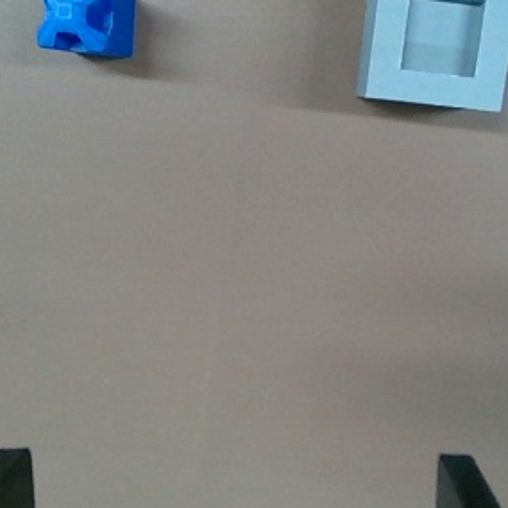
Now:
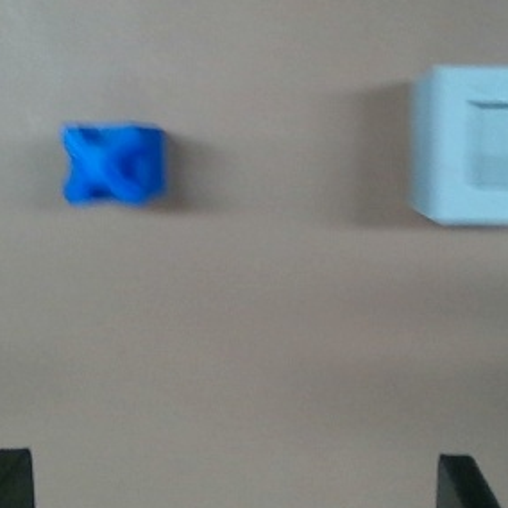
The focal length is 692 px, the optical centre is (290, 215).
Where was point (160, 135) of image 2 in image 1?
[132, 1]
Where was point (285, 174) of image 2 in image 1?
[243, 51]
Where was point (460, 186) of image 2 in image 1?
[392, 67]
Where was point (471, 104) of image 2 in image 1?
out of view
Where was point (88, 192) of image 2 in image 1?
[57, 34]
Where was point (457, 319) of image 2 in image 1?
[386, 201]
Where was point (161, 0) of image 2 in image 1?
out of view
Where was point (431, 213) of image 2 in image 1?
[366, 92]
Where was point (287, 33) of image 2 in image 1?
out of view
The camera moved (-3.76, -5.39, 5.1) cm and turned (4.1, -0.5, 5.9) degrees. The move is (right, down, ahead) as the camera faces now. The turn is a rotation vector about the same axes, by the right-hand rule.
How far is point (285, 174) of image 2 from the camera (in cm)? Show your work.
Match in image 1: (243, 51)
Lens distortion: small
Corrected for the turn = (243, 51) rotated by (-4.1, 0.5, -5.9) degrees = (236, 108)
Shift in y = 108 - 174 = -66 px
Pixels from centre = 108 - 215 = -107 px
Depth = (focal length × move down - pixels from centre × move ahead) / shift = (692 × (-5.39) - (-107) × 5.1) / (-66) = (-3729.88 - (-545.7)) / (-66) = -3184.18 / (-66) = 48.2 cm
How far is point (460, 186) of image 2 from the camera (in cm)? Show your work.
Match in image 1: (392, 67)
Lens distortion: small
Corrected for the turn = (392, 67) rotated by (-4.1, 0.5, -5.9) degrees = (384, 108)
Shift in y = 108 - 186 = -78 px
Pixels from centre = 108 - 215 = -107 px
Depth = (focal length × move down - pixels from centre × move ahead) / shift = (692 × (-5.39) - (-107) × 5.1) / (-78) = (-3729.88 - (-545.7)) / (-78) = -3184.18 / (-78) = 40.8 cm
